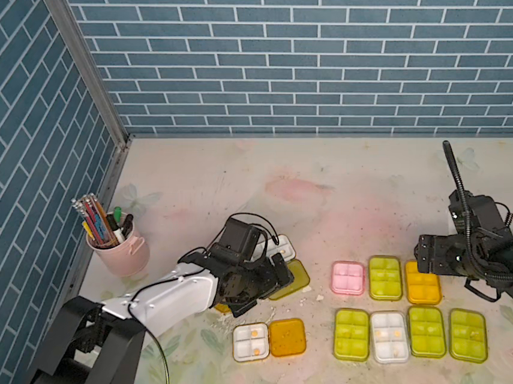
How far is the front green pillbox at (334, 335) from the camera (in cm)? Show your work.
Actual span ≈ 9.1 cm
Edges: (334, 311), (334, 359)
Span in the image = 359 - 311 = 48 px
Focal length ≈ 440 px
Distance = focal length * actual span / span in the image = 440 * 9.1 / 48 = 83.4 cm
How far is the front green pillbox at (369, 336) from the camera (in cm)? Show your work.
Actual span ≈ 8.5 cm
Edges: (369, 314), (369, 358)
Span in the image = 358 - 314 = 44 px
Distance = focal length * actual span / span in the image = 440 * 8.5 / 44 = 85.0 cm
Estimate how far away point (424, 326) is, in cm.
88.6
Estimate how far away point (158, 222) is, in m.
1.062
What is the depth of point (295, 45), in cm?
105.0
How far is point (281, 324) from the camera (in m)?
0.901
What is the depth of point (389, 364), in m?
0.848
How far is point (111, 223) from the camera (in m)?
0.919
